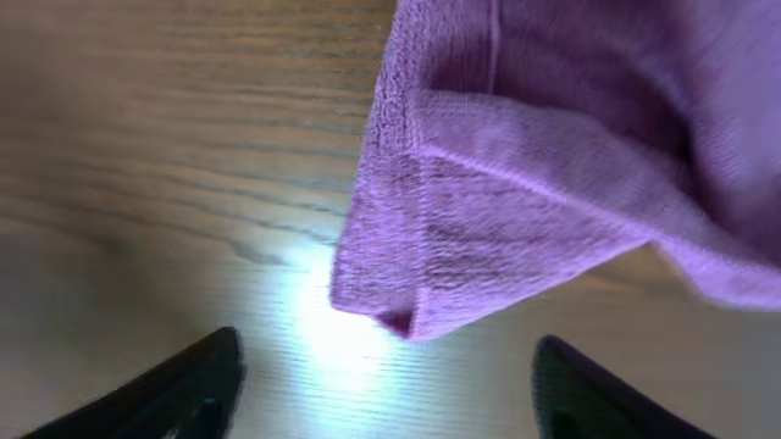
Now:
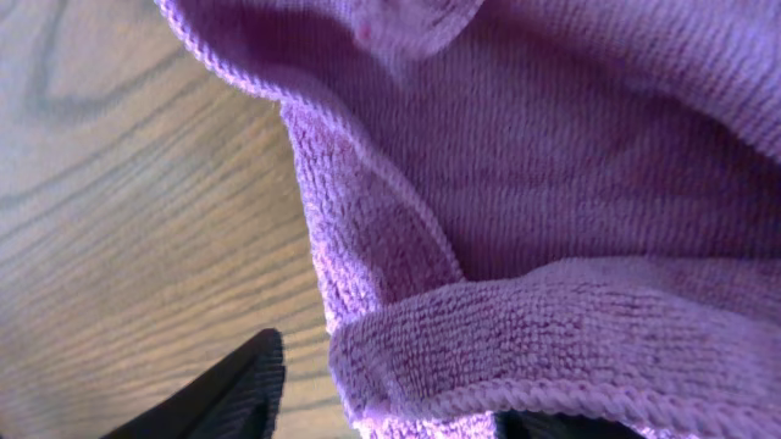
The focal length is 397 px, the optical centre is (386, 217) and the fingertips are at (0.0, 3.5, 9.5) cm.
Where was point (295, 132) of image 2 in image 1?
out of view
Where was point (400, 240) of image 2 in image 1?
[469, 49]
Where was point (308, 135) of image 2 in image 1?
out of view
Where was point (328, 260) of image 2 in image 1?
[412, 34]
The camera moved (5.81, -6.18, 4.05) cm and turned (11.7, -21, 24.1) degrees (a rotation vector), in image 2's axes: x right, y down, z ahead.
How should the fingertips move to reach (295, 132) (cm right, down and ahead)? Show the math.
Same point in image 1: out of view, so can't triangulate
Depth by eye ≈ 12.6 cm
Right of the camera = (x - centre x) × depth / focal length = (295 - 386) × 12.6 / 397 = -2.9 cm
Down from the camera = (y - centre y) × depth / focal length = (132 - 217) × 12.6 / 397 = -2.7 cm
From the fingertips = (right, down, depth) - fingertips = (-2.9, -2.7, 12.6) - (0.0, 3.5, 9.5) = (-2.9, -6.2, 3.1) cm
Would the fingertips close on that exact spot? no
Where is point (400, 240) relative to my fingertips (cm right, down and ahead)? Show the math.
Same point in image 1: (469, 49)
Lens distortion: small
Without the rotation = (469, 49) rotated by (-11.7, 21, -24.1) degrees = (556, 72)
Shift in y = 72 - 240 = -168 px
Pixels from centre = 72 - 217 = -145 px
Depth = (focal length × move down - pixels from centre × move ahead) / shift = (397 × (-6.18) - (-145) × 4.05) / (-168) = (-2453.46 - (-587.25)) / (-168) = -1866.21 / (-168) = 11.1 cm
Right of the camera = (x - centre x) × depth / focal length = (400 - 386) × 11.1 / 397 = 0.4 cm
Down from the camera = (y - centre y) × depth / focal length = (240 - 217) × 11.1 / 397 = 0.6 cm
From the fingertips = (right, down, depth) - fingertips = (0.4, 0.6, 11.1) - (0.0, 3.5, 9.5) = (0.4, -2.9, 1.6) cm
Would the fingertips close on that exact spot? no
